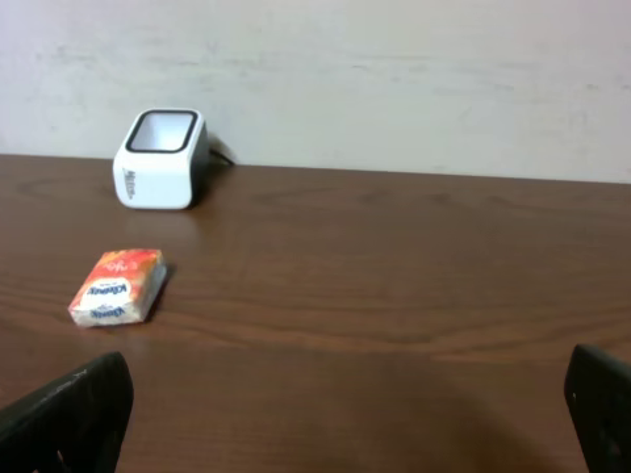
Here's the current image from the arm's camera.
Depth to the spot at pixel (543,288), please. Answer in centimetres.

I'd say 37.5cm.

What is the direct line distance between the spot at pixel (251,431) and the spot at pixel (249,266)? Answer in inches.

6.9in

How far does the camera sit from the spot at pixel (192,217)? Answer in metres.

0.495m, roughly.

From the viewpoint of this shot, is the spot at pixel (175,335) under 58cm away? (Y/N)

Y

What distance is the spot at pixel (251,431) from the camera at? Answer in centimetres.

Depth: 26.4cm.

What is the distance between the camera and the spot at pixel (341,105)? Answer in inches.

Depth: 22.2in.

